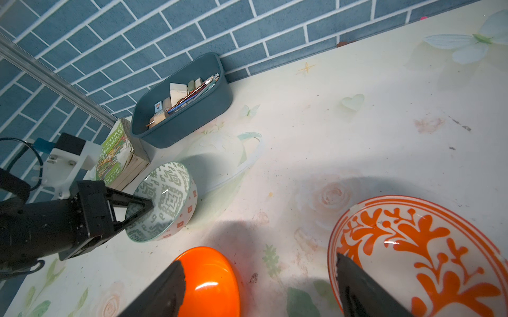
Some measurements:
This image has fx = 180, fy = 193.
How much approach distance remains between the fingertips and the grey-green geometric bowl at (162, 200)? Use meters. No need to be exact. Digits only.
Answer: 0.18
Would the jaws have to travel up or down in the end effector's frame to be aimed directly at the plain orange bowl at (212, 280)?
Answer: down
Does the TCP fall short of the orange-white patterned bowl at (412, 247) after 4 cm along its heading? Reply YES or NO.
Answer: YES
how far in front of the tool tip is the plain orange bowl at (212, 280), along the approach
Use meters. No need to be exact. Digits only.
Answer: 0.08
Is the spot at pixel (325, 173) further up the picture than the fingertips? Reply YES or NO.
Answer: YES
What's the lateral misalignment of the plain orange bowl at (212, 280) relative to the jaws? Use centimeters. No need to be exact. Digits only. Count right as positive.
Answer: -6
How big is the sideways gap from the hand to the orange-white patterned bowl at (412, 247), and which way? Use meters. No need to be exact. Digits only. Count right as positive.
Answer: 0.15
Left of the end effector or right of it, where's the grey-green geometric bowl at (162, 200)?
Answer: left
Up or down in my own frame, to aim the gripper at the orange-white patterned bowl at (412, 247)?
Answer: down
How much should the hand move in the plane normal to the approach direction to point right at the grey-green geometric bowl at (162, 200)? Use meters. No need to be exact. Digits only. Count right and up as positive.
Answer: [-0.16, -0.10]
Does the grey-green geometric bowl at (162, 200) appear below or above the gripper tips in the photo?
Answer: above
